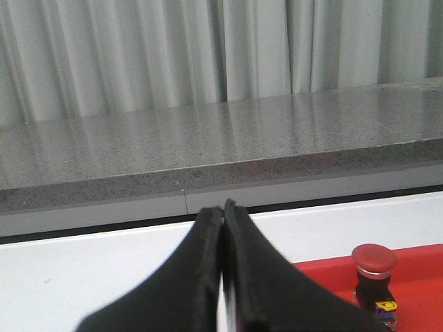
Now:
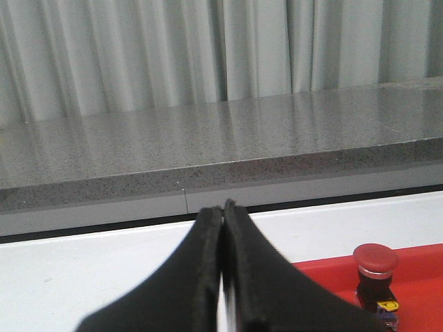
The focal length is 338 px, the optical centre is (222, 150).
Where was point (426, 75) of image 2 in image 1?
[426, 76]
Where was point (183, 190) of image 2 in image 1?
[183, 191]
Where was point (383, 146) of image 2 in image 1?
[382, 146]
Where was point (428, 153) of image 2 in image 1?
[427, 153]
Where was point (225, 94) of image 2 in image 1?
[225, 95]
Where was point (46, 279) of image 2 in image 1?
[46, 280]
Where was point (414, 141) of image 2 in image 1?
[413, 142]
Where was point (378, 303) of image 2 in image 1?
[377, 303]
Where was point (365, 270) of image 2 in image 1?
[364, 271]
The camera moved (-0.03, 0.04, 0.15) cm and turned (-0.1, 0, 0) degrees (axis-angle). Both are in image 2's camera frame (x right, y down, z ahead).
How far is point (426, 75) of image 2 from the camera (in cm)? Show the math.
Same point in image 1: (426, 76)
Lens distortion: small
Corrected for the turn = (426, 76) rotated by (0.1, 0, 0) degrees = (426, 75)
Shift in x = 426 - 426 = 0 px, too small to triangulate
Depth by eye ≈ 103.2 cm
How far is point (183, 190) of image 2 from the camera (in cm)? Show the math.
Same point in image 1: (183, 191)
Lens distortion: small
Corrected for the turn = (183, 191) rotated by (0.1, 0, 0) degrees = (183, 190)
Shift in x = 183 - 183 = 0 px, too small to triangulate
Depth by eye ≈ 56.5 cm
